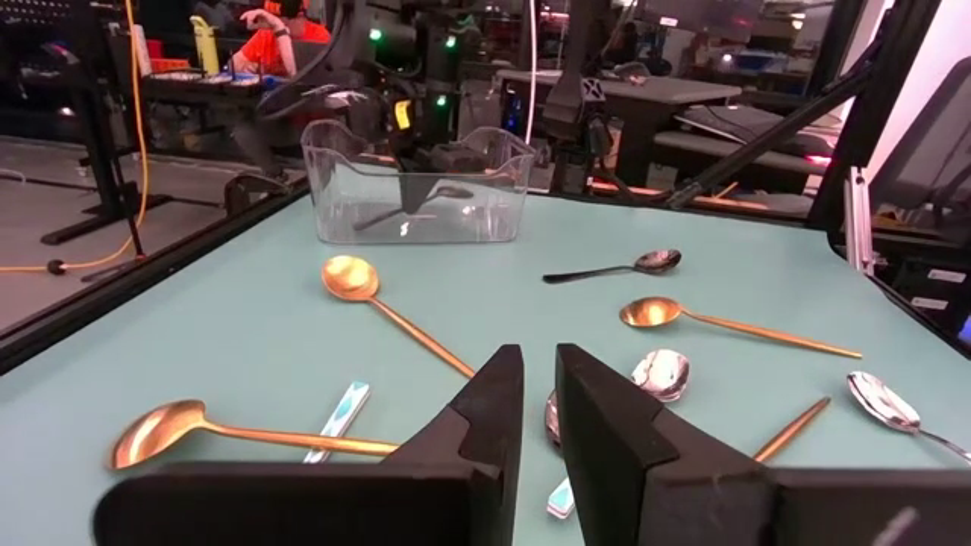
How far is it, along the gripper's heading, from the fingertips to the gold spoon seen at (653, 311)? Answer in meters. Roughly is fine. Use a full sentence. Projected onto the approach axis, the distance from the fingertips to the gold spoon seen at (653, 311) comes to 0.32 m.
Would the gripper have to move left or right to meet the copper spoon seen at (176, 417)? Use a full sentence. To grasp the copper spoon seen at (176, 417), the jaws have to slide left.
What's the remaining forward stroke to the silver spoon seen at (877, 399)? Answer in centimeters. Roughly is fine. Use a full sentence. The remaining forward travel before the fingers are even with the silver spoon seen at (877, 399) is 22 cm.
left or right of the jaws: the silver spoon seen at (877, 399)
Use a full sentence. The lateral correction needed for the silver spoon seen at (877, 399) is to the right.
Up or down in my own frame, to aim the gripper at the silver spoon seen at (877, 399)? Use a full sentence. In the gripper's own frame, pointing straight at the silver spoon seen at (877, 399) requires the gripper to move down.
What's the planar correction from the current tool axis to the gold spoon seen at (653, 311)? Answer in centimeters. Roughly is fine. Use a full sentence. Aligning the claw with the gold spoon seen at (653, 311) in the end effector's frame takes 14 cm to the right and 13 cm down.
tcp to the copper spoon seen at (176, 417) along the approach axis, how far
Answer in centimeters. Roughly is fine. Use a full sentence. In the pointing direction, the distance still to close between the jaws and the copper spoon seen at (176, 417) is 14 cm.
